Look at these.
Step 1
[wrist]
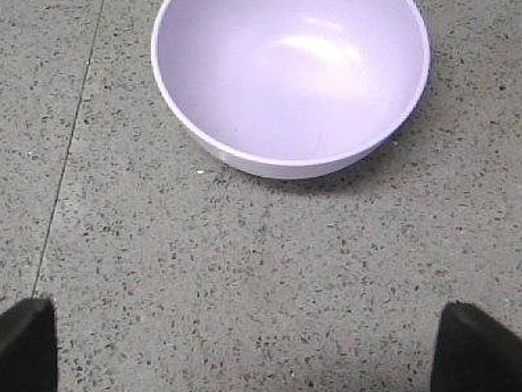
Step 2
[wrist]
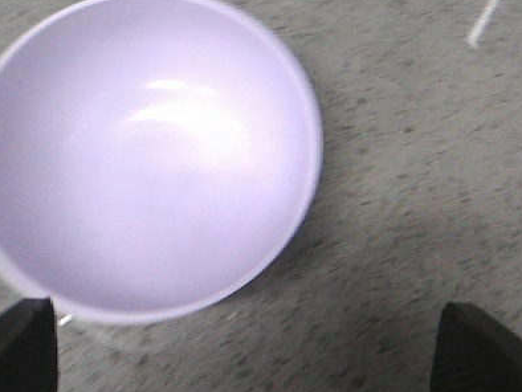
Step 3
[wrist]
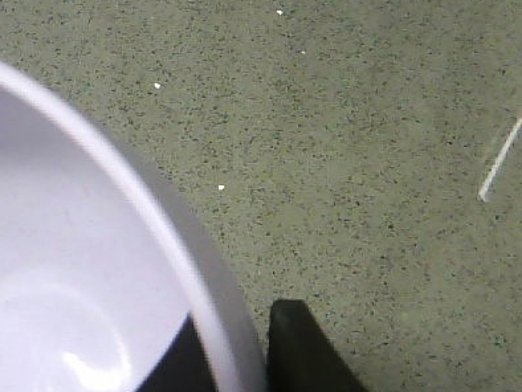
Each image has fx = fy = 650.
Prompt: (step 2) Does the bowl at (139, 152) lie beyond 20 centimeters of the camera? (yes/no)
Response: Yes.

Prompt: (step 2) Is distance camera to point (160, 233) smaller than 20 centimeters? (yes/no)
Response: No.

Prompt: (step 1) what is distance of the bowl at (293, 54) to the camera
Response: Roughly 36.3 centimeters.

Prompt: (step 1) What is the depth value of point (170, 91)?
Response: Roughly 30.9 centimeters.

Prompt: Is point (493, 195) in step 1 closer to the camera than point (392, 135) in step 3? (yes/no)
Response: Yes.

